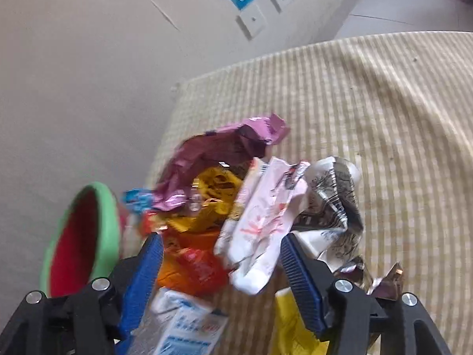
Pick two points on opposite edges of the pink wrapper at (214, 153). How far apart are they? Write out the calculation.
True size ~ 13.7 cm
Endpoints: (154, 190), (278, 116)
Apparent size = sqrt((278 - 154)**2 + (190 - 116)**2) = 144 px
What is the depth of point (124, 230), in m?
0.31
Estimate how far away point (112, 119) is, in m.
0.51
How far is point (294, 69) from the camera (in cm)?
27.1
